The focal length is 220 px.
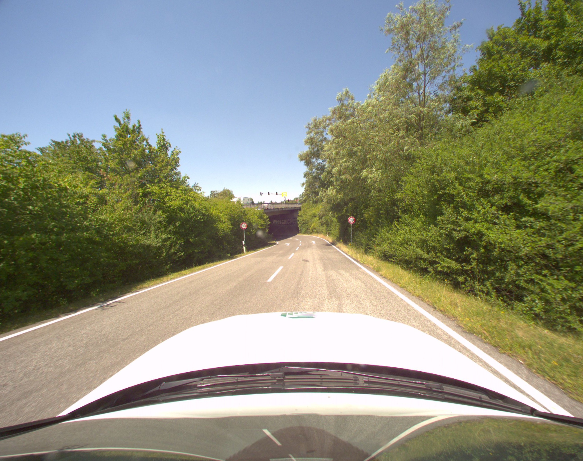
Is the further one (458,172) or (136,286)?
(136,286)

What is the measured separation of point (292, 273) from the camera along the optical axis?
310 inches

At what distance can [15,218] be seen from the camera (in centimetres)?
454

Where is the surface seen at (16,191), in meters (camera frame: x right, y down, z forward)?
(-6.31, -0.85, 4.94)

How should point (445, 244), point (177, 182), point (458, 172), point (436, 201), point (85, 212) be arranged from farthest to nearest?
point (177, 182), point (85, 212), point (436, 201), point (445, 244), point (458, 172)

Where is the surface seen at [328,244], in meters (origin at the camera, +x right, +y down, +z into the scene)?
(3.50, 1.58, 23.10)

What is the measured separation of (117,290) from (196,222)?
615cm

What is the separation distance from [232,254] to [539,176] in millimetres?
17417

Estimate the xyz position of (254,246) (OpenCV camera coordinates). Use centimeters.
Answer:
(-476, 199, 2516)

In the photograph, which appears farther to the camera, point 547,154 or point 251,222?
point 251,222

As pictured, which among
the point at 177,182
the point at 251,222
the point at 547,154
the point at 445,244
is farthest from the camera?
the point at 251,222

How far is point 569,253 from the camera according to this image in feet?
10.7

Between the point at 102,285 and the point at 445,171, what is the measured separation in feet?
36.3

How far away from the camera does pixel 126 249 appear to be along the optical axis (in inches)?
325

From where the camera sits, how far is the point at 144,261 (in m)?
9.19

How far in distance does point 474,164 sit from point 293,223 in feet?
181

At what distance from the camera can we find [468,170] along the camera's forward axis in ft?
16.0

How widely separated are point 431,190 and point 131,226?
9.99 metres

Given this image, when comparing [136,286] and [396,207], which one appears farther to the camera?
[396,207]

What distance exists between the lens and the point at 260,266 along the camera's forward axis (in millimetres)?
9907

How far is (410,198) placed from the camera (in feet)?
27.3

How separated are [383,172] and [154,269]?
422 inches

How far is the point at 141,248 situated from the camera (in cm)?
883
